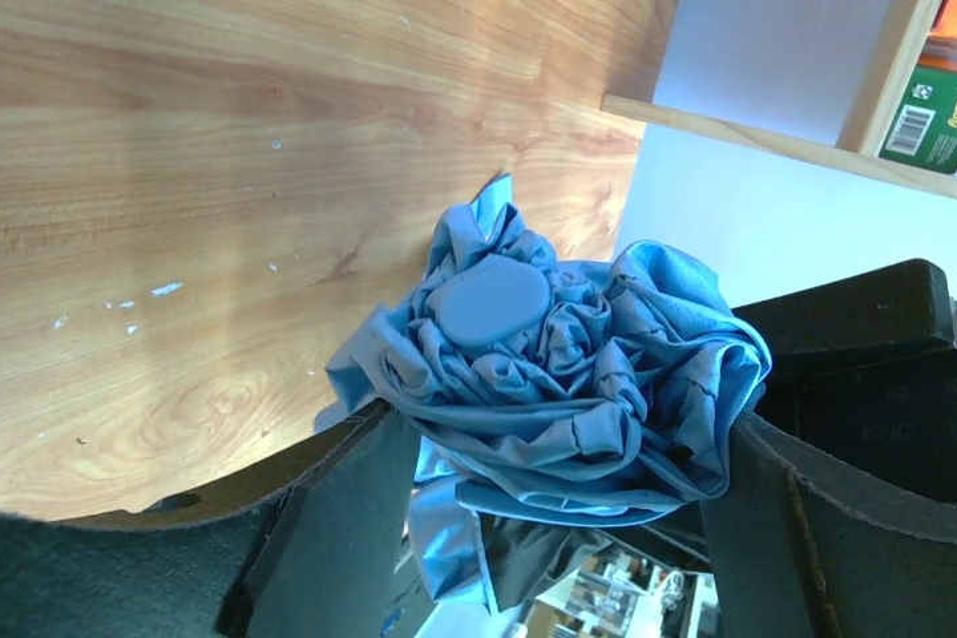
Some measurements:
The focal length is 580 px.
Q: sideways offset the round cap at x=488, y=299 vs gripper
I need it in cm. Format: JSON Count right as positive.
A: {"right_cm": -1.2}
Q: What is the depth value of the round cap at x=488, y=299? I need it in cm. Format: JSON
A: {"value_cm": 11.0}
